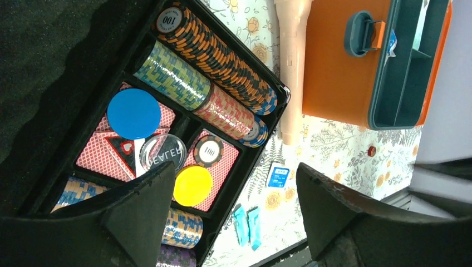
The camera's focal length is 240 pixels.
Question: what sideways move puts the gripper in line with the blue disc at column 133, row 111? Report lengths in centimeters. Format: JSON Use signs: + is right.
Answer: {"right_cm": -9.9}

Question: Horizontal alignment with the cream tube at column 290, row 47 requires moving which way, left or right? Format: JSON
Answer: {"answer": "right"}

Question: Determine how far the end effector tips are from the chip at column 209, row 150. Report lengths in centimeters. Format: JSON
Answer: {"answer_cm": 14.3}

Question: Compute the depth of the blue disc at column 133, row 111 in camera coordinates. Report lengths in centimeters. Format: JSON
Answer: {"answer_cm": 23.1}

